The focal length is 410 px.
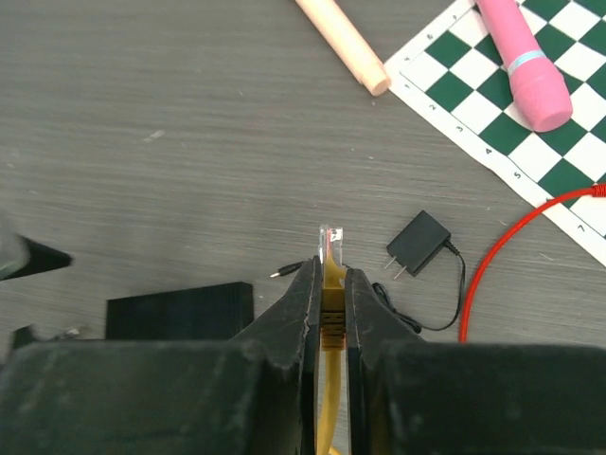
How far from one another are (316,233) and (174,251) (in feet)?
0.499

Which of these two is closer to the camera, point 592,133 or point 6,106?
point 592,133

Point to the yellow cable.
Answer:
(329, 417)

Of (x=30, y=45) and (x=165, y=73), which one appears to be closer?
(x=165, y=73)

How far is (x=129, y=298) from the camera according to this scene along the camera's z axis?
0.409m

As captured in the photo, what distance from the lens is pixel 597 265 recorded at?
33.3cm

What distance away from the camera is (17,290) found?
0.476m

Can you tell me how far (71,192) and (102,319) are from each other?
158mm

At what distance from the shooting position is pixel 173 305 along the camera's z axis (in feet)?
1.296

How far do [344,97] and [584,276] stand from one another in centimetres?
29.3

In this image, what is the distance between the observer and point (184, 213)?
45.1cm

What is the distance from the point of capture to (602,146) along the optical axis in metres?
0.359

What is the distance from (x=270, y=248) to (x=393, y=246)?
0.125m

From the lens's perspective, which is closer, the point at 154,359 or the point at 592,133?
the point at 154,359

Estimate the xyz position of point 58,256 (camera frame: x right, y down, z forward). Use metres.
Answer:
(-0.216, 0.026, 0.383)

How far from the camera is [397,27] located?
45.1cm

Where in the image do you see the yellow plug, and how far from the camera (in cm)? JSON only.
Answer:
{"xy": [330, 240], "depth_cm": 14.4}

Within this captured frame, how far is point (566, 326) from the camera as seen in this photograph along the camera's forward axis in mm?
326

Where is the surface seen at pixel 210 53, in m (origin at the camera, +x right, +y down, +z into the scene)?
(-0.110, -0.209, 0.505)
